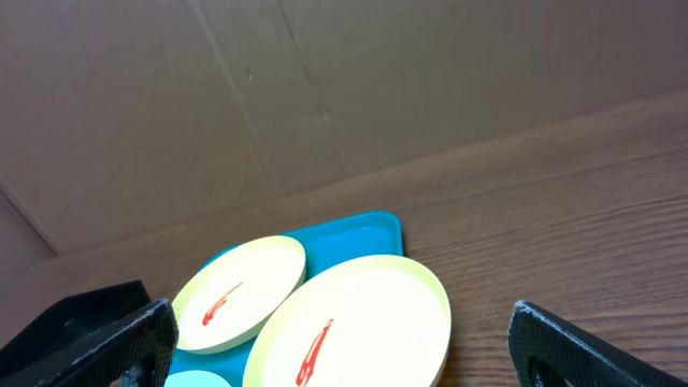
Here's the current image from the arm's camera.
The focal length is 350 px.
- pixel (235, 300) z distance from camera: 43.3 cm.
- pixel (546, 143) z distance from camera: 50.7 cm.
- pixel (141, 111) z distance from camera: 66.2 cm.
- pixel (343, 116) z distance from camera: 59.6 cm.
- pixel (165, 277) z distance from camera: 57.1 cm.
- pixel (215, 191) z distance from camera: 71.5 cm.
